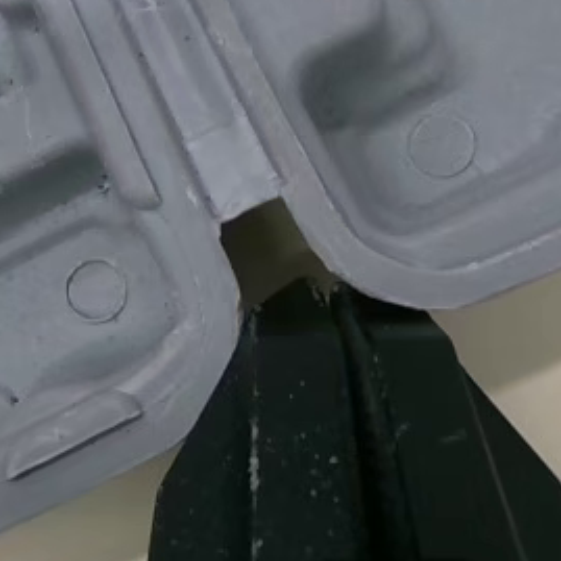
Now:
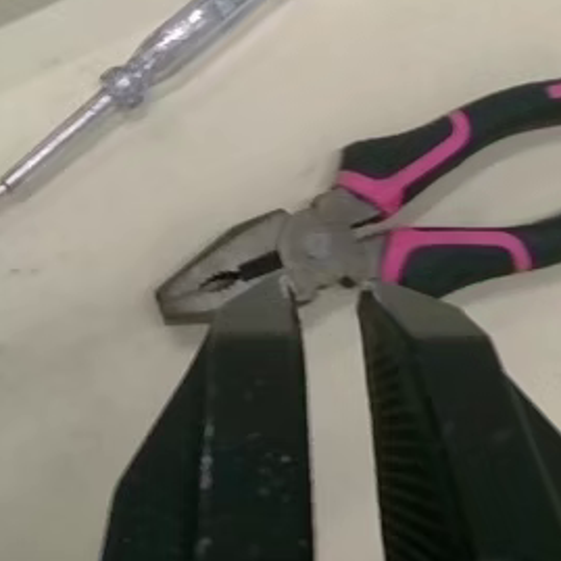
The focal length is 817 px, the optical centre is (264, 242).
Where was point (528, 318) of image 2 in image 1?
out of view
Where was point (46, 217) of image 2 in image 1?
out of view
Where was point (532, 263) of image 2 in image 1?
out of view
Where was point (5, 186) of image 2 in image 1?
out of view
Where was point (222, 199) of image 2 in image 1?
out of view
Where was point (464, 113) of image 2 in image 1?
out of view
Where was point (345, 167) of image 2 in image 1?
out of view
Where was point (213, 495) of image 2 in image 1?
on the gripper
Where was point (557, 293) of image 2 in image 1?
out of view
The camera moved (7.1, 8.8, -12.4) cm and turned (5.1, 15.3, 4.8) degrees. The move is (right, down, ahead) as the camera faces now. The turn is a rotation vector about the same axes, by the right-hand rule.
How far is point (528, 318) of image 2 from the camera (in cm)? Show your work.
Match in image 1: out of view, so can't triangulate
Depth by eye: about 23.2 cm
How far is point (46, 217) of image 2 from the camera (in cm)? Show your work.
Match in image 1: out of view, so can't triangulate
Depth by eye: about 22.0 cm
